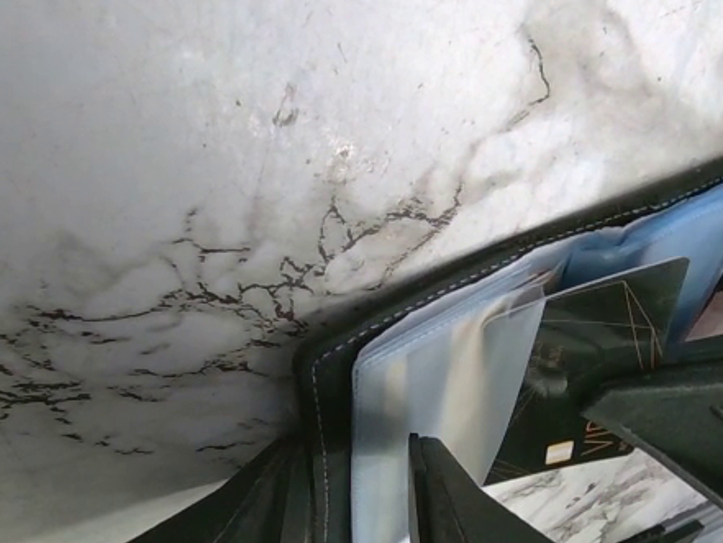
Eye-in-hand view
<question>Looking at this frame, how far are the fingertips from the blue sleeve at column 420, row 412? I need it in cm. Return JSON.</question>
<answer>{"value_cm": 1.8}</answer>
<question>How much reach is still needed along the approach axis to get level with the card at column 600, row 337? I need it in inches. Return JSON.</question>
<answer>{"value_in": 1.3}</answer>
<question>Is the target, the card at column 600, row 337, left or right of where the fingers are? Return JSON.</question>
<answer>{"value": "right"}</answer>
